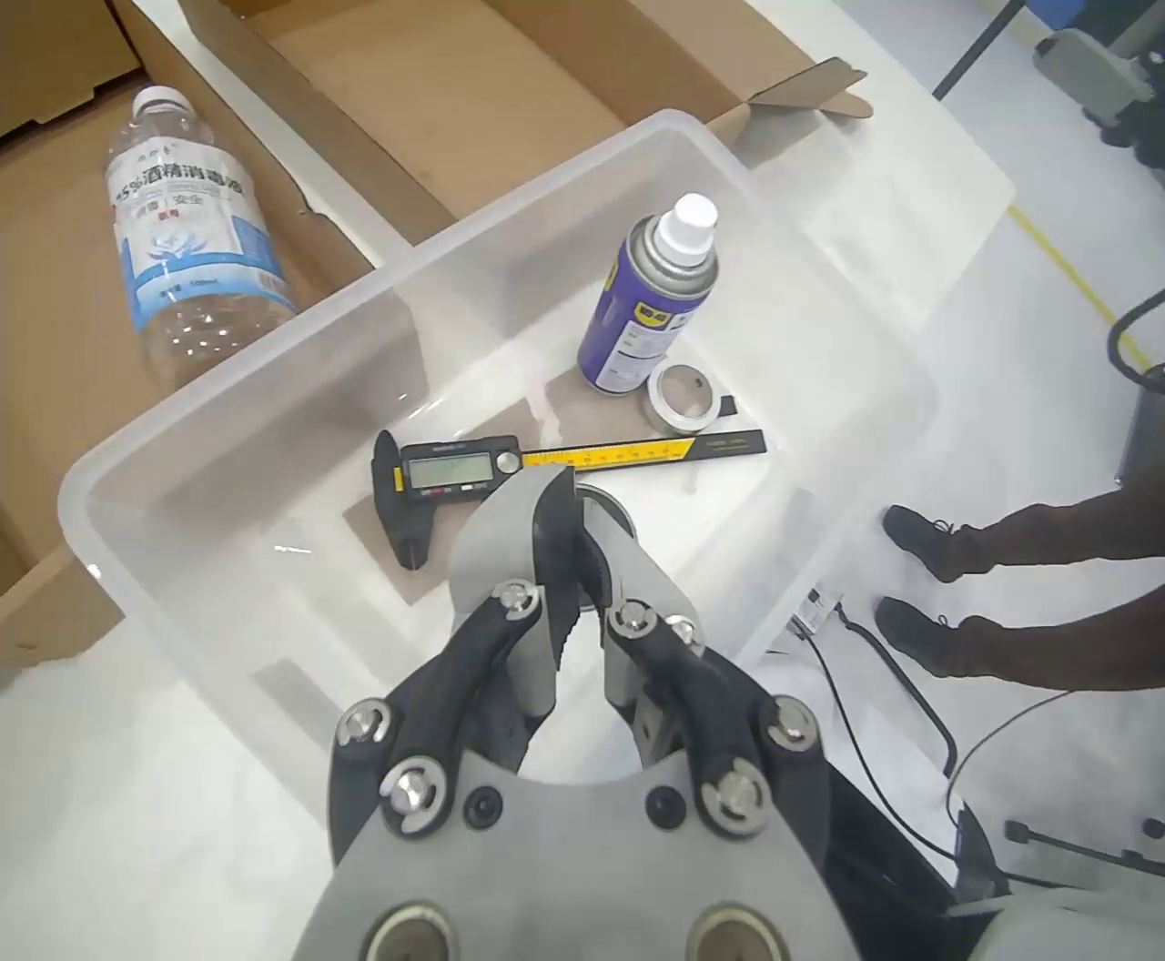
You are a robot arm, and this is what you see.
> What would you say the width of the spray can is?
4.1 centimetres
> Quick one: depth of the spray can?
17.6 centimetres
